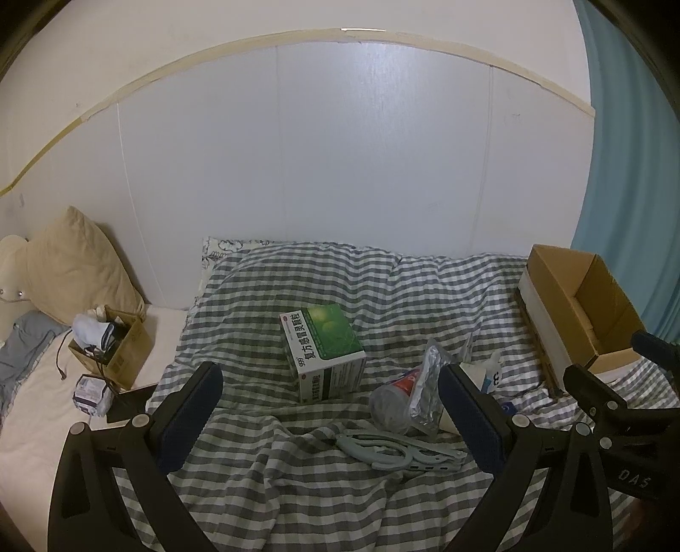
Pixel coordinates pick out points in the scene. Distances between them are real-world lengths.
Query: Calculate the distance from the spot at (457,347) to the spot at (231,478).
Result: approx. 32.8 cm
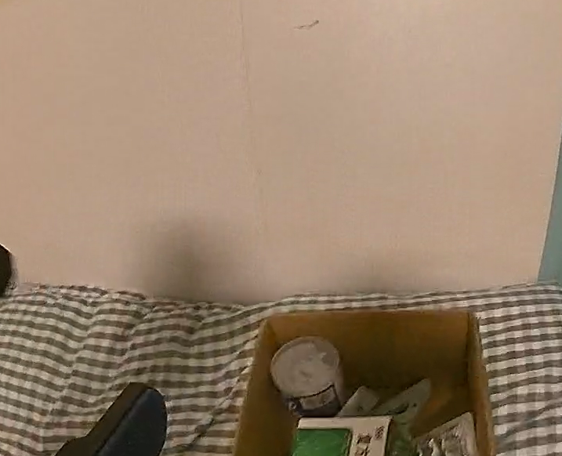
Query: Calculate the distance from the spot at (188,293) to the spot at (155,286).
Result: approx. 4.7 cm
